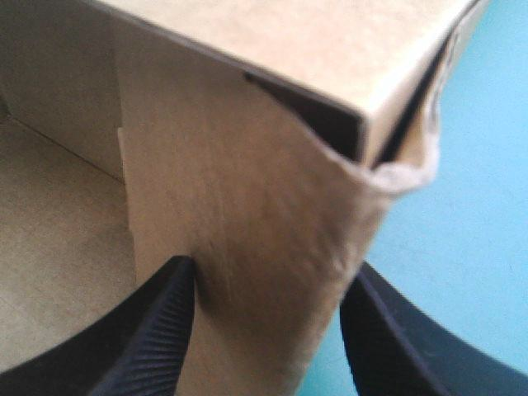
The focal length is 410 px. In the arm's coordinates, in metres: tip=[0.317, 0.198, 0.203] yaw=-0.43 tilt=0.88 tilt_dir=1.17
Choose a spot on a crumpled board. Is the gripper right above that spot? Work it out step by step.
Crumpled board: pixel (264, 247)
Spot straight below the gripper: (267, 286)
Offset right in the picture ≈ 0.000 m
Offset up in the picture ≈ 0.000 m
Picture right, in the arm's axes = (cos(yaw), sin(yaw)) = (cos(-0.43), sin(-0.43)) = (0.909, -0.417)
Picture up, in the arm's axes = (-sin(yaw), cos(yaw)) = (0.417, 0.909)
Move = offset right · picture right + offset up · picture up = 0.000 · (0.909, -0.417) + 0.000 · (0.417, 0.909) = (0.000, 0.000) m
Goal = tip + move = (0.317, 0.198) + (0.000, 0.000) = (0.317, 0.198) m
Distance to move = √(0.000² + 0.000²) = 0.000 m
Lined up (within 0.02 m)? 0.000 < 0.02, so yes
